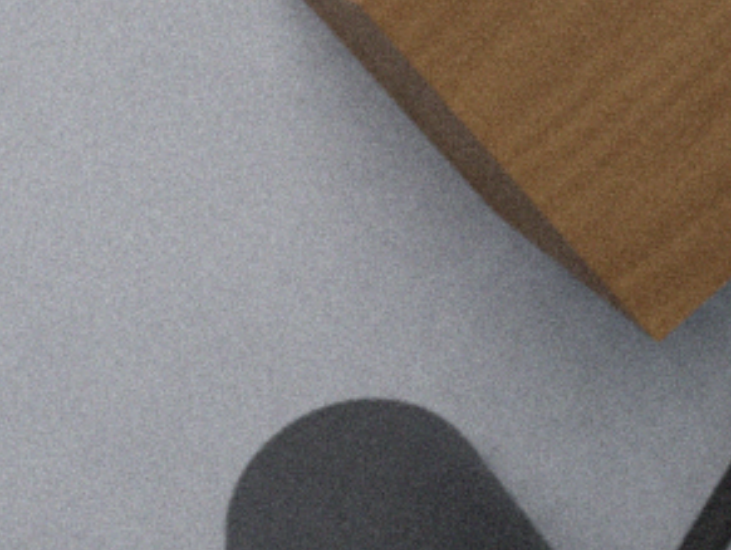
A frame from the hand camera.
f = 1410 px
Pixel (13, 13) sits 190 millimeters from the camera.
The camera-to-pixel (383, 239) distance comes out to 215 millimeters.
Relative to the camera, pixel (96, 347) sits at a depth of 209 millimeters.
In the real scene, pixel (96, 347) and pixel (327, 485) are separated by 40 millimeters, point to point.
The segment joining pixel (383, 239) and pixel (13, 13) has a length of 64 millimeters.
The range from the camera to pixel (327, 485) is 201 millimeters.
